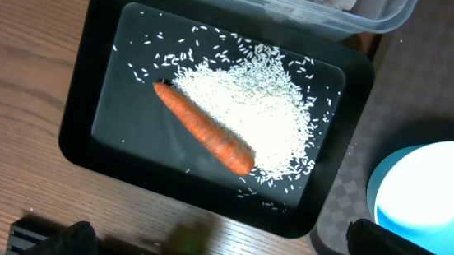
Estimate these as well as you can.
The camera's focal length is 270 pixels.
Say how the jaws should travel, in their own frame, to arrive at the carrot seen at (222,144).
Right: 0.3 centimeters, then down: 4.8 centimeters, then forward: 16.6 centimeters
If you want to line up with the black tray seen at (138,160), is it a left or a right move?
Left
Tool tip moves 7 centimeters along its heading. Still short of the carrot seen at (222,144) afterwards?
Yes
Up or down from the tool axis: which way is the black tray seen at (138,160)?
Down
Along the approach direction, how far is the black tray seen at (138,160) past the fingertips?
Approximately 19.2 centimeters
